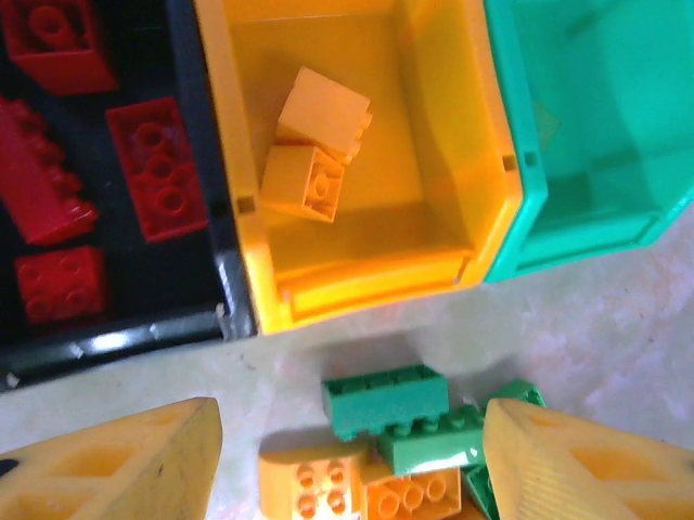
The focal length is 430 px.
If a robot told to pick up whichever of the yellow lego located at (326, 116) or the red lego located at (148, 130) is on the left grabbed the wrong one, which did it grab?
the yellow lego
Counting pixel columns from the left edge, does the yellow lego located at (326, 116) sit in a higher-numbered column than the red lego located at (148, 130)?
yes
